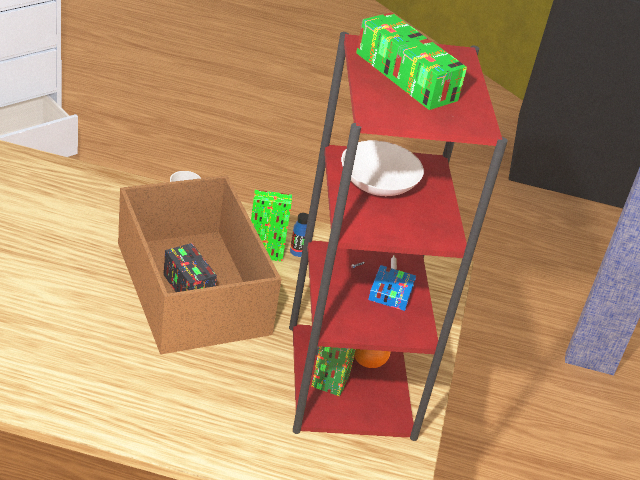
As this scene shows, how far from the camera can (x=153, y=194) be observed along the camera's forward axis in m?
2.606

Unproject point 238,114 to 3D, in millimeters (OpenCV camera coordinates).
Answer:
(-316, -487, 4319)

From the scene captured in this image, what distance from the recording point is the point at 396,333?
86.15 inches

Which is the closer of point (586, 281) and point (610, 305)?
point (610, 305)

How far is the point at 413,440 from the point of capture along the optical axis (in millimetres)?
2327

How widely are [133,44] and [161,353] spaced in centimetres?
247.3

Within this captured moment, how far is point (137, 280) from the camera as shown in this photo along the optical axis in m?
2.528

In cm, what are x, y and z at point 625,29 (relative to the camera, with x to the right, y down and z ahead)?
(103.5, -71.3, 377.0)

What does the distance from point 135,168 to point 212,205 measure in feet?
4.373

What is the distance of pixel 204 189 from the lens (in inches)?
104.51

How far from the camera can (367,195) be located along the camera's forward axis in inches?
82.85

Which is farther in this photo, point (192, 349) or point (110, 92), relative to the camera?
point (110, 92)

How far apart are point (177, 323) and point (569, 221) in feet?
6.951

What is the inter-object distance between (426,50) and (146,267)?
853mm

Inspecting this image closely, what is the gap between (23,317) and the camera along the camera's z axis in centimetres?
244.2

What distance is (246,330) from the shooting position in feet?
8.098

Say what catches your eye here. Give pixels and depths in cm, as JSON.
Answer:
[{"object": "bowl", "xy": [385, 168], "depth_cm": 217.0}, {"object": "bottle", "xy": [298, 235], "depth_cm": 269.3}]
